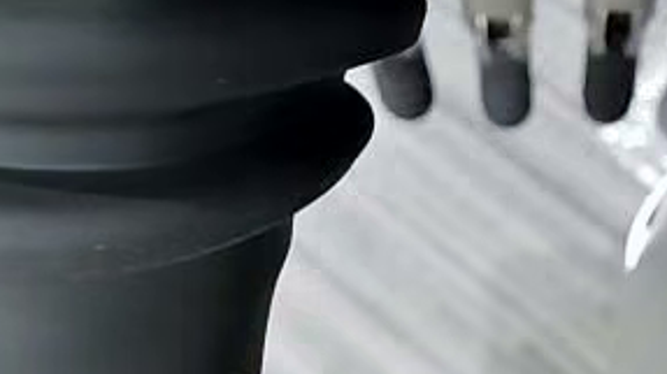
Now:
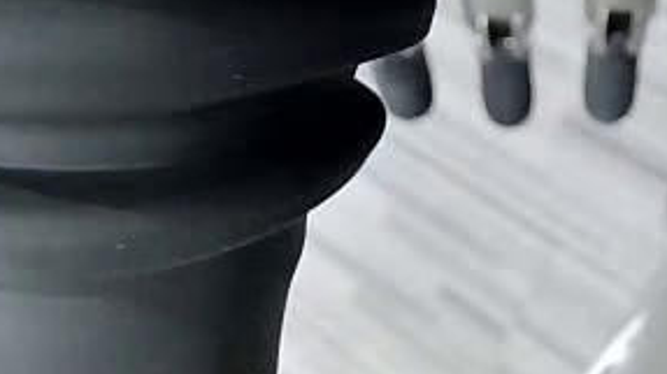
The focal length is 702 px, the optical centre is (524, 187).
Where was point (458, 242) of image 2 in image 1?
hidden
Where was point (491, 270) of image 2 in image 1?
hidden
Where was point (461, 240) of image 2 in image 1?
hidden
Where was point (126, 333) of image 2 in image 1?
on the gripper
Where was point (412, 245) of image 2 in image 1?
hidden
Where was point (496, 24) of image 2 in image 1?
on the gripper
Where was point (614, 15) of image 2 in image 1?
on the gripper
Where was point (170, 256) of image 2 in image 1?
on the gripper
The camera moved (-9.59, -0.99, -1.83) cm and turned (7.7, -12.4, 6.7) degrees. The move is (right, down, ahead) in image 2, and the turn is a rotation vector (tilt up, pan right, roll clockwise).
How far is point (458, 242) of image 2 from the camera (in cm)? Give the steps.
Match in image 1: hidden, so can't triangulate
Depth ≈ 70.8 cm
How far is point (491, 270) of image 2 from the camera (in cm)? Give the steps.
Match in image 1: hidden, so can't triangulate
Depth ≈ 69.7 cm
